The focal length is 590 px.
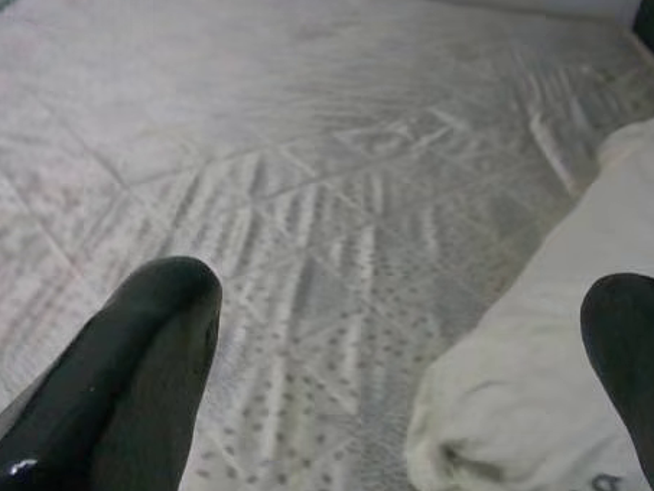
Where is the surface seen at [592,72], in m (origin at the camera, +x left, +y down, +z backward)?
(-0.482, -0.313, -1.038)

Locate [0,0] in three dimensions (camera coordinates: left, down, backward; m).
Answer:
(0.541, -0.407, -1.016)

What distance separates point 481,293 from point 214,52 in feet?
2.021

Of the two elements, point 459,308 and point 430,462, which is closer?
point 430,462

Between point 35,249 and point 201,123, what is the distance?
0.949 feet

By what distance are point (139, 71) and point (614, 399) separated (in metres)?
0.895

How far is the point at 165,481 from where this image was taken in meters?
0.085

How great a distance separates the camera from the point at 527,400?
0.370m

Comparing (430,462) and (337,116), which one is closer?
(430,462)

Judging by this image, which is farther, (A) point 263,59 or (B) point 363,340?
(A) point 263,59

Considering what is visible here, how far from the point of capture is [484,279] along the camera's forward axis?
0.600m

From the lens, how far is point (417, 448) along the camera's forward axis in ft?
1.384

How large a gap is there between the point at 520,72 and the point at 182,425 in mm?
1044

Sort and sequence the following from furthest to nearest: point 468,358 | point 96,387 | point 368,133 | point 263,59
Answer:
1. point 263,59
2. point 368,133
3. point 468,358
4. point 96,387

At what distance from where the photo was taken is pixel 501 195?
0.722 m

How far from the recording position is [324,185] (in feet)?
2.303

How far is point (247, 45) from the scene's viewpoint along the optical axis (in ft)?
3.247

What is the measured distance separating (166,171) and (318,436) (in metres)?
0.384

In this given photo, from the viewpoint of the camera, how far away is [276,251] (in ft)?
1.981

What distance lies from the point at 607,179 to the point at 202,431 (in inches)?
17.44

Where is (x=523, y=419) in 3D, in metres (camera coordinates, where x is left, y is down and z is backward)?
(-0.125, 0.111, -0.366)

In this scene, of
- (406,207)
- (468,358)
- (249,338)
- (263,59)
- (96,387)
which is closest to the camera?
(96,387)

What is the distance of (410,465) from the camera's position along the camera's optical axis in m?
0.420
